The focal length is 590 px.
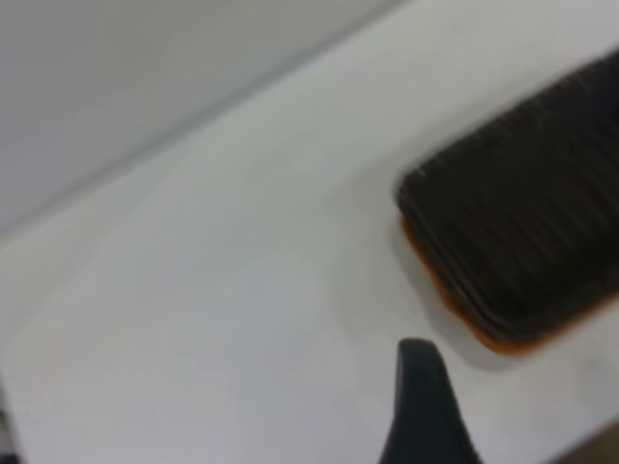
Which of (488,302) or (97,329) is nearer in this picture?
(488,302)

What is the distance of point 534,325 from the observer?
20.84 inches

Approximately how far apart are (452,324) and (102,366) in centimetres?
40.6

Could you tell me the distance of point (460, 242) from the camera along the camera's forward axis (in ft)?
1.85

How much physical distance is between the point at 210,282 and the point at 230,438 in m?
0.18

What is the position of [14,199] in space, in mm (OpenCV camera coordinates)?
(-387, -51, 770)

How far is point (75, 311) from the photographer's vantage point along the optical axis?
2.392 ft

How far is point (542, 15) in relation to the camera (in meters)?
0.77

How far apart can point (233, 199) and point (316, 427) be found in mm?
296

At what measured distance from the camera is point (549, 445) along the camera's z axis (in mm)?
594

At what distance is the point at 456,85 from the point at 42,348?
60.3cm

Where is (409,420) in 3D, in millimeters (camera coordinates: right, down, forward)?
(15, 28, 93)

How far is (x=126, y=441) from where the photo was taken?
662 mm

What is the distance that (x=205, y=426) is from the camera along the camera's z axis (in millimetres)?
654

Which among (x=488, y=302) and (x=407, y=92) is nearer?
(x=488, y=302)

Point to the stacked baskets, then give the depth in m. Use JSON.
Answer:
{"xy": [522, 214], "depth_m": 0.563}

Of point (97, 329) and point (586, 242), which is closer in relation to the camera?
point (586, 242)

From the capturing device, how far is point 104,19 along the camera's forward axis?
62.2cm
